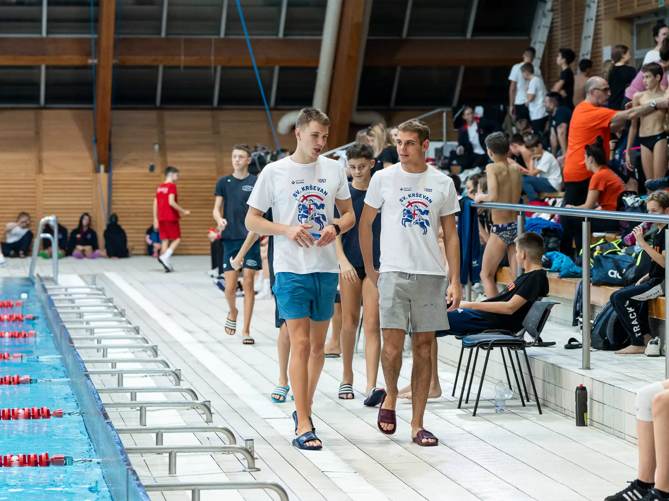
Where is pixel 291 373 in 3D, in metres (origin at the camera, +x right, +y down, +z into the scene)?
(-0.23, 0.64, 9.59)

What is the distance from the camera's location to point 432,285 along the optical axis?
32.3 feet

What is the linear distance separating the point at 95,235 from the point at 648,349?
23913 mm

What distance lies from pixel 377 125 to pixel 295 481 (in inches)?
256

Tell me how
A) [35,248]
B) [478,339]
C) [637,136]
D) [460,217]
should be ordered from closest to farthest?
[478,339] < [460,217] < [637,136] < [35,248]

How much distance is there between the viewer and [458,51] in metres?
34.4

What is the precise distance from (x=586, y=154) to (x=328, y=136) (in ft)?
56.8

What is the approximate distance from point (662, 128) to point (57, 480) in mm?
9675

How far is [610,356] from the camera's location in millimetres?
11637

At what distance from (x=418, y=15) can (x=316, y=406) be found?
2384cm

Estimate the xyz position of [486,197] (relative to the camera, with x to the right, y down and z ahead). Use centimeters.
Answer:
(119, -42, 1437)

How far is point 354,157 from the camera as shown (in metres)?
11.3

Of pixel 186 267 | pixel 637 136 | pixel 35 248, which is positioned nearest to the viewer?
pixel 637 136

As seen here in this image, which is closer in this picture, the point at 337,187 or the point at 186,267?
the point at 337,187

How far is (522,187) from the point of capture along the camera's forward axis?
1779 cm

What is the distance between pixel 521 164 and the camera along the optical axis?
23880 mm

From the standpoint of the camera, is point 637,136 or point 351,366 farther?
point 637,136

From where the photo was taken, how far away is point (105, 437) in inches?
354

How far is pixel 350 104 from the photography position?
31906 millimetres

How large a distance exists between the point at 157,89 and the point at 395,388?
27.5 meters

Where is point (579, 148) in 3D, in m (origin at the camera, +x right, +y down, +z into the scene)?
(2.23, -0.93, 16.75)

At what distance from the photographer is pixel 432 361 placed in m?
11.9
